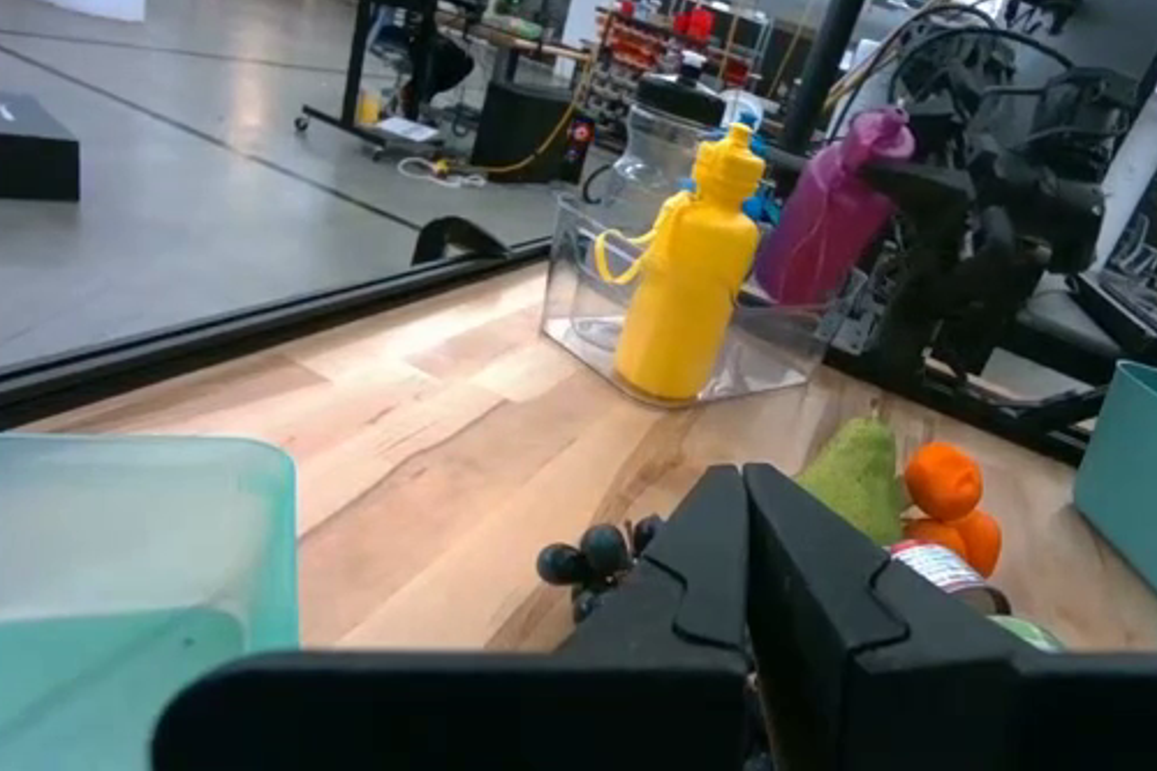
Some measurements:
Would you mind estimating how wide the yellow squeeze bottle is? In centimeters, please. 6.6 centimeters.
